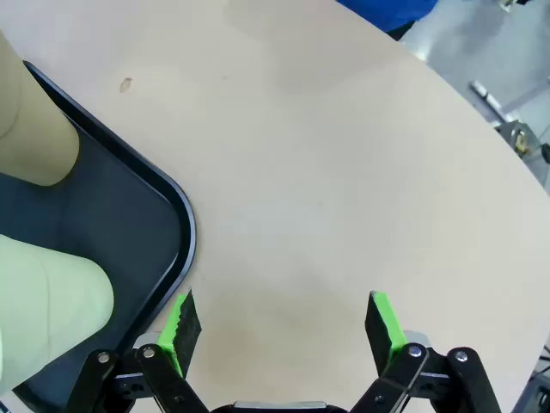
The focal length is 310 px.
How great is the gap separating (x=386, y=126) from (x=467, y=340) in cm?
23.5

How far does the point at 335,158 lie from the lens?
0.273 metres

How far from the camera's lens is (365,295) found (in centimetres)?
25.8

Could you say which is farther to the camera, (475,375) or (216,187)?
(216,187)

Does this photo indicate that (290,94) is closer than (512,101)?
Yes

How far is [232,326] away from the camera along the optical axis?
23.9cm

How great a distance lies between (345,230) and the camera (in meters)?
0.264

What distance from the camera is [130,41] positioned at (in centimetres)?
26.4

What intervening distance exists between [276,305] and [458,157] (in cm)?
24.3

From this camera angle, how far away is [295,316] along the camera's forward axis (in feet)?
0.811

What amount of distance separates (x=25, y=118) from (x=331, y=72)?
0.887 ft

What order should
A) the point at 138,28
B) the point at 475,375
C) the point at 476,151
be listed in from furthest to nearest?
the point at 476,151, the point at 138,28, the point at 475,375

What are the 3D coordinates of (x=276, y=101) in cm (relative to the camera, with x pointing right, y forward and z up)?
(-0.3, 27.4, 10.4)

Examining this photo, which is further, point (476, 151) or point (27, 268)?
point (476, 151)

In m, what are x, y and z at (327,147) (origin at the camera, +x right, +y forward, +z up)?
(0.044, 0.274, 0.061)

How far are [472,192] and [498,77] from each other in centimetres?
192.3

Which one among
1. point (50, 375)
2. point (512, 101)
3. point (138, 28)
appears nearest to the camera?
point (50, 375)

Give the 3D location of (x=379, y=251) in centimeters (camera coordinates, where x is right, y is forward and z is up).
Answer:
(8.9, 26.6, -3.2)

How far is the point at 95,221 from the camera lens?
22.9 centimetres

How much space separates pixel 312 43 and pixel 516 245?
0.326m

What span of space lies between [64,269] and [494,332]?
0.398m

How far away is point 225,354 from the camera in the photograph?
9.22 inches

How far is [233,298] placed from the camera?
0.796 feet
